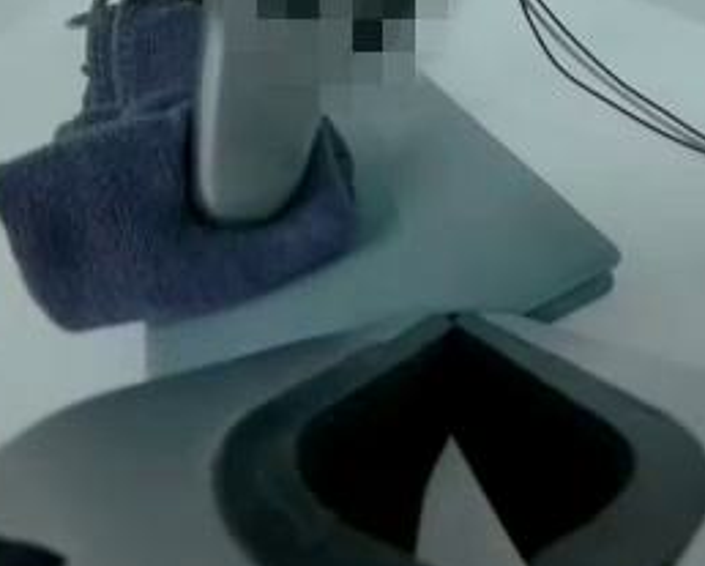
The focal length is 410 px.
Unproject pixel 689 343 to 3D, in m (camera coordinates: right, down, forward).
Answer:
(0.113, 0.031, 0.122)

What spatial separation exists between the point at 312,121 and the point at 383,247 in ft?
0.162

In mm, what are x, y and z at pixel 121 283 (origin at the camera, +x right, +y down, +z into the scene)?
(-69, 4, 126)

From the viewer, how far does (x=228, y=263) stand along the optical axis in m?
0.130

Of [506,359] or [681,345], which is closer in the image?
[506,359]

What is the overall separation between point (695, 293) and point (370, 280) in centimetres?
12.7

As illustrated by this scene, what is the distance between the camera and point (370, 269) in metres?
0.132

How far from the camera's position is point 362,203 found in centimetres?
15.0

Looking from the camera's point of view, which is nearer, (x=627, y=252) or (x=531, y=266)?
(x=531, y=266)

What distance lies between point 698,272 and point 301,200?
159 millimetres

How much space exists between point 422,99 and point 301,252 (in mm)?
129

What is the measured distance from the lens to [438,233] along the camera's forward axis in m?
0.140

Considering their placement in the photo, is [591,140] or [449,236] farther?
[591,140]

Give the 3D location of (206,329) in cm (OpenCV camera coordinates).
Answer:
(-4.0, 1.4, 12.1)

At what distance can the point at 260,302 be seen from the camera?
125mm

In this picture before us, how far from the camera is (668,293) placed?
13.5cm

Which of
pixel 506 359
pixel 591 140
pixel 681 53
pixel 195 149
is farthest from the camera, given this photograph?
pixel 681 53

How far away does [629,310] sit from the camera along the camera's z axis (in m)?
0.132

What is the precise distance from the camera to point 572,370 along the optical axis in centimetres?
6.7

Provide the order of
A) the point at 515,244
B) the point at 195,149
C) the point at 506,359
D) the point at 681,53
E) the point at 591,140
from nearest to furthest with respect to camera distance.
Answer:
the point at 506,359
the point at 195,149
the point at 515,244
the point at 591,140
the point at 681,53

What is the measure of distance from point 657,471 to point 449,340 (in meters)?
0.049

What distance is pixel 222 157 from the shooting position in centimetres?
10.9

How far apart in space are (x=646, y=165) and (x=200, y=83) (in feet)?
0.727
